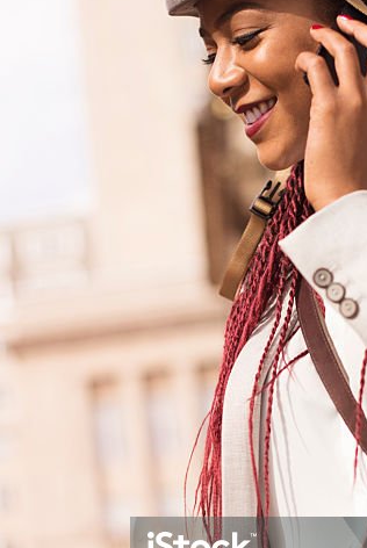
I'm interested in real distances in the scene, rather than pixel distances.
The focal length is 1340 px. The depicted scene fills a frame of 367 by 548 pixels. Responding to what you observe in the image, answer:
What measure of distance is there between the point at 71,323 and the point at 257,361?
46.7 metres

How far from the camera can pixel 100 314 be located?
4843 cm

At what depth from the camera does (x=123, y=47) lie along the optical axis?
57.9 metres

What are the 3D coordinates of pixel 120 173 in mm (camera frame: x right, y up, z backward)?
(-2731, 4325, -58487)

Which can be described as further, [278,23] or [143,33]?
[143,33]

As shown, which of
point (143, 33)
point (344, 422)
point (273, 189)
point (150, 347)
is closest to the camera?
point (344, 422)

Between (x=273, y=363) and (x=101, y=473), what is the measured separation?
49.5 metres

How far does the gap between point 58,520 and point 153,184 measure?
16.6 metres

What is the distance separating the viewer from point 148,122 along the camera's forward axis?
2299 inches

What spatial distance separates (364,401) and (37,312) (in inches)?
1872

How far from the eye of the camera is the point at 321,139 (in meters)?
1.50

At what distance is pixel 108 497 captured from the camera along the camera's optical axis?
51424 mm

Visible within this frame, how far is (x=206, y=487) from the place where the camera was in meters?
1.85

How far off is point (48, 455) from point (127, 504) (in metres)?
4.53

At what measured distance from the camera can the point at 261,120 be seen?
5.74 feet

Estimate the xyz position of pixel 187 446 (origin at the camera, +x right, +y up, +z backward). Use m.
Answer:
(0.14, -6.09, -47.18)

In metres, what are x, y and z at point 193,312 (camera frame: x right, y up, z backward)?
(0.36, -1.40, -48.39)

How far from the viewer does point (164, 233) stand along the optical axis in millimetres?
58493

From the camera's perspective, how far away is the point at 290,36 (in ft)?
5.64

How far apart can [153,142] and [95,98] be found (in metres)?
3.15

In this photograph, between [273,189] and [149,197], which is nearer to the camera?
[273,189]

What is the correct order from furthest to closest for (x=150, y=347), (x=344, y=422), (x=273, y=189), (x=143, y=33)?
(x=143, y=33) → (x=150, y=347) → (x=273, y=189) → (x=344, y=422)

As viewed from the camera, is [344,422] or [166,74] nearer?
[344,422]
